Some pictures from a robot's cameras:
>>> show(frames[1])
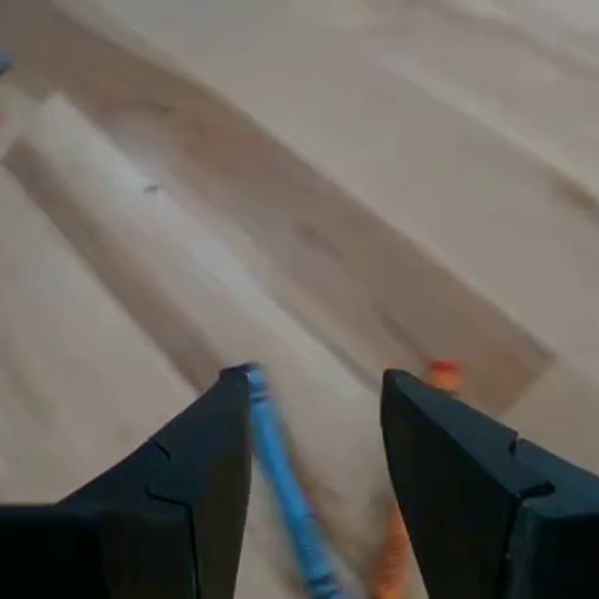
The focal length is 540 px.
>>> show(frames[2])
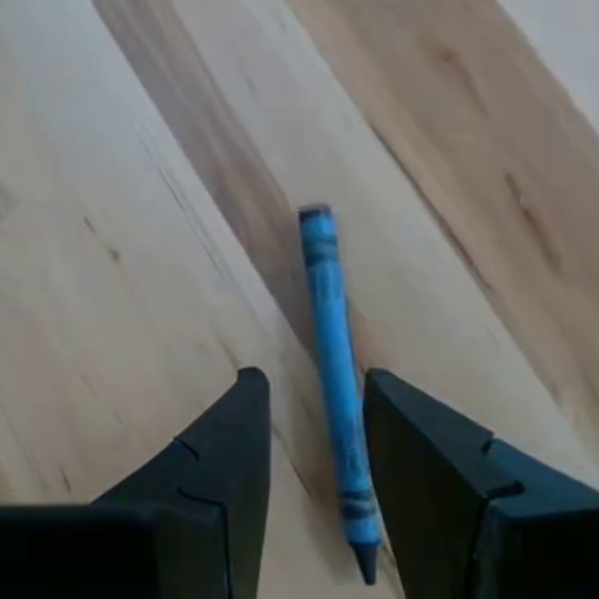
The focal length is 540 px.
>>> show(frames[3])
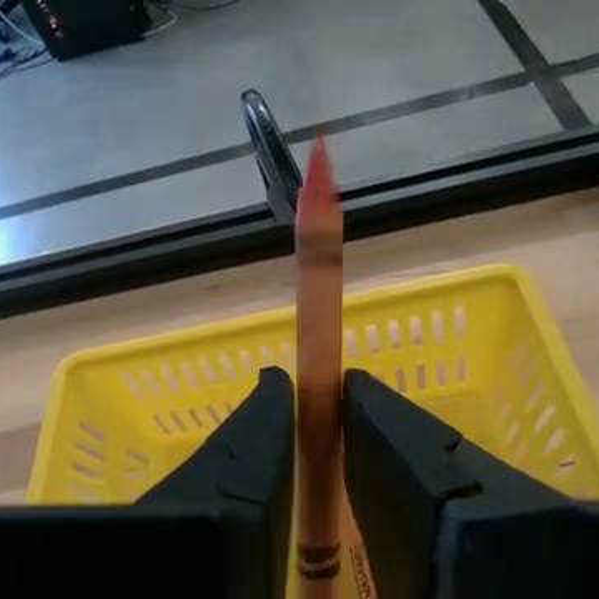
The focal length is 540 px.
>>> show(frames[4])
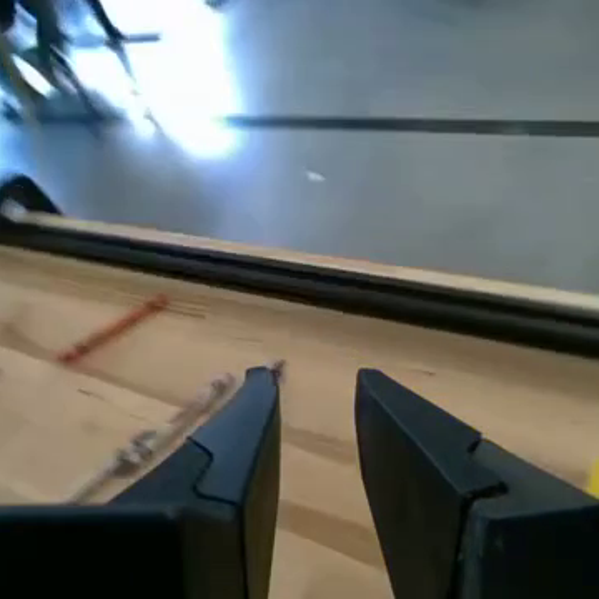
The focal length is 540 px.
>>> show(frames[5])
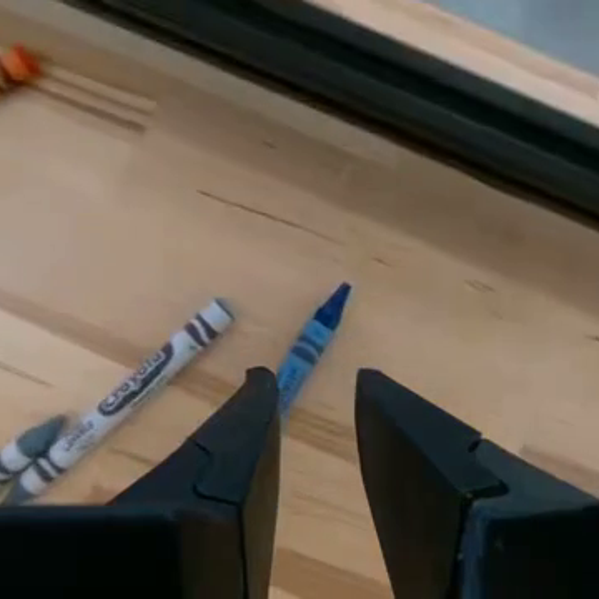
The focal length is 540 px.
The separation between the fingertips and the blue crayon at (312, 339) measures 5.1 centimetres.
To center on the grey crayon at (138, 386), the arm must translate left.
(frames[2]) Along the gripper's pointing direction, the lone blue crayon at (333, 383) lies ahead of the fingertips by 1.8 centimetres.
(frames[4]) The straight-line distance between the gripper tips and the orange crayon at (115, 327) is 32.8 centimetres.
